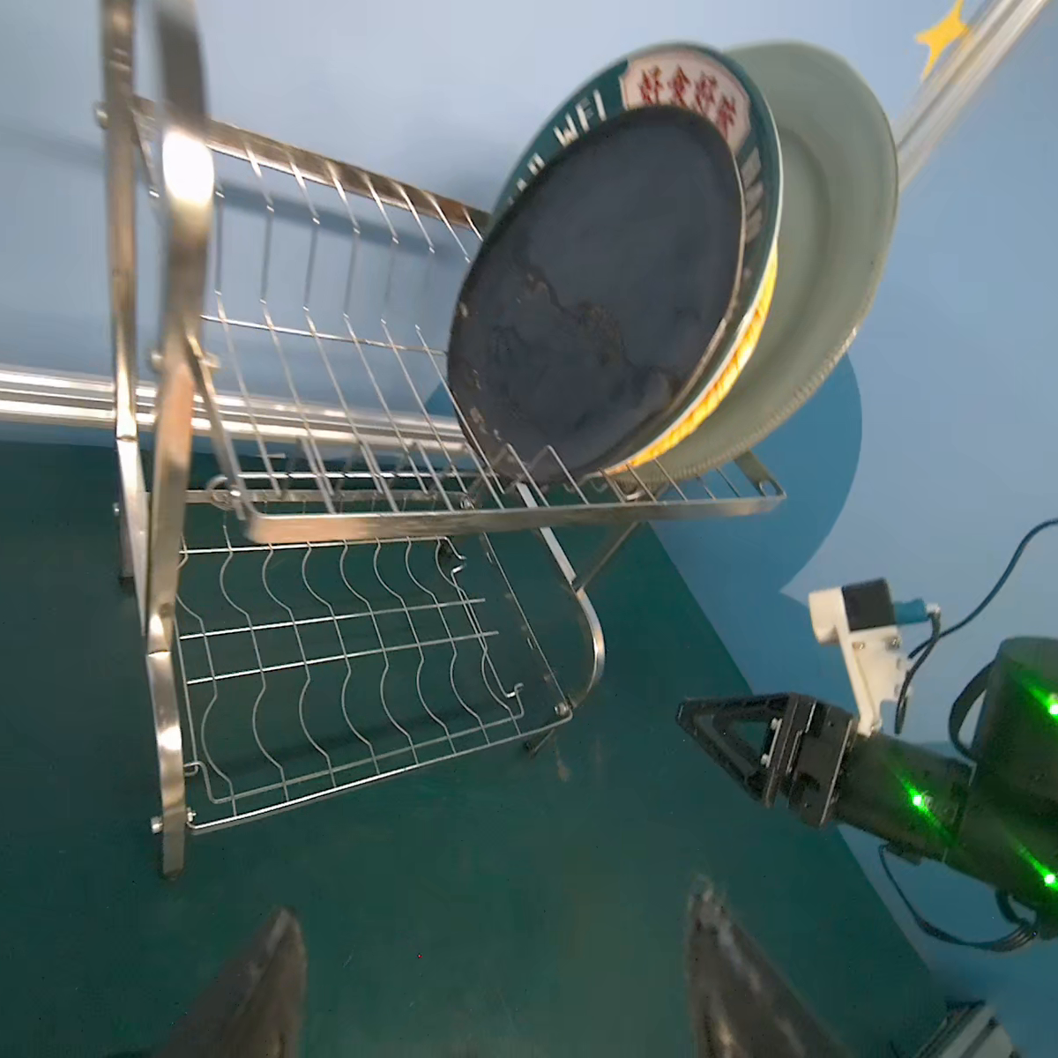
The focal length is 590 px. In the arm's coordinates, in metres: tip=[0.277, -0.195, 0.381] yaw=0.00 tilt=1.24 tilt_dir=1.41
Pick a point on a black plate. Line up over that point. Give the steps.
Black plate: pixel (598, 292)
Where the gripper would land: below the picture
Gap right in the picture ≈ 0.073 m
Gap up in the picture ≈ 0.309 m
Picture right, in the arm's axes = (cos(yaw), sin(yaw)) = (cos(0.00), sin(0.00)) = (1.000, 0.000)
Picture up, in the arm's axes = (-sin(yaw), cos(yaw)) = (0.000, 1.000)
Move = gap right × picture right + gap up × picture up = 0.073 × (1.000, 0.000) + 0.309 × (0.000, 1.000) = (0.073, 0.309) m
Target = tip + move = (0.277, -0.195) + (0.073, 0.309) = (0.350, 0.114) m
Distance to move = √(0.073² + 0.309²) = 0.318 m
Already lined up (within 0.02 m)? 0.318 ≥ 0.02, so no
